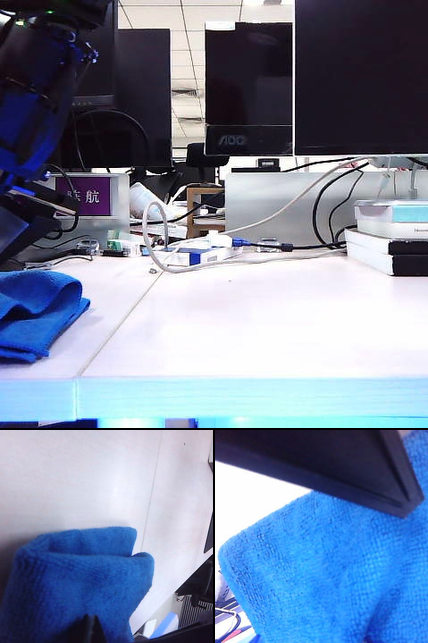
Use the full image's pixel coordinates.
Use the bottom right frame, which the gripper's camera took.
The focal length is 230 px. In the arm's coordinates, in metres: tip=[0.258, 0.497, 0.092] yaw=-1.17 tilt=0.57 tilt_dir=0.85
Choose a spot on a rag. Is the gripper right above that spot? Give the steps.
Rag: at (370, 580)
Where the gripper would land: (320, 627)
Gap right in the image ≈ 0.022 m
Gap up in the image ≈ 0.024 m
Image right, in the arm's axes = (cos(yaw), sin(yaw)) = (cos(-1.17), sin(-1.17)) = (0.390, -0.921)
Image up, in the arm's axes = (-sin(yaw), cos(yaw)) = (0.921, 0.390)
Move = gap right * image right + gap up * image up = 0.022 * (0.390, -0.921) + 0.024 * (0.921, 0.390) = (0.031, -0.011) m
Target = tip + move = (0.258, 0.497) + (0.031, -0.011) = (0.289, 0.486) m
Distance to move = sqrt(0.031^2 + (-0.011)^2) = 0.033 m
Lined up (within 0.02 m)? 0.033 >= 0.02, so no
